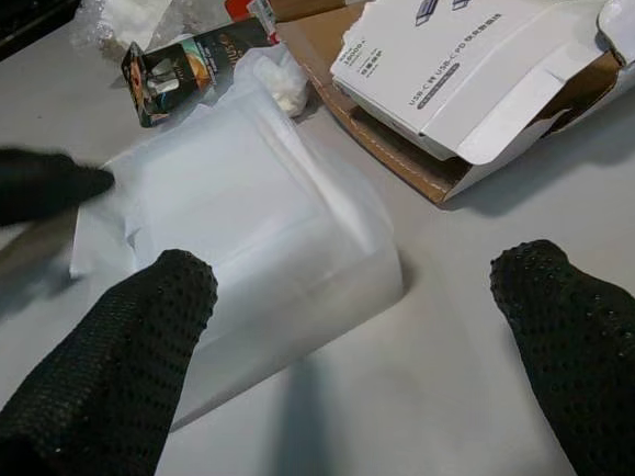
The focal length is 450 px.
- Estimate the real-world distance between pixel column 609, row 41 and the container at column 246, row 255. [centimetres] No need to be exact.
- 12 centimetres
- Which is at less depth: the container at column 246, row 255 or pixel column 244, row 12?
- The container at column 246, row 255
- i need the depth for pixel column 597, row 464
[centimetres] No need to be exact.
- 7 centimetres
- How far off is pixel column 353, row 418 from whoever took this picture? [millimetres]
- 131 millimetres
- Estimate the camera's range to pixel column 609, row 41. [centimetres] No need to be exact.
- 13 centimetres
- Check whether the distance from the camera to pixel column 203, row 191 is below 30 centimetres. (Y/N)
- Y
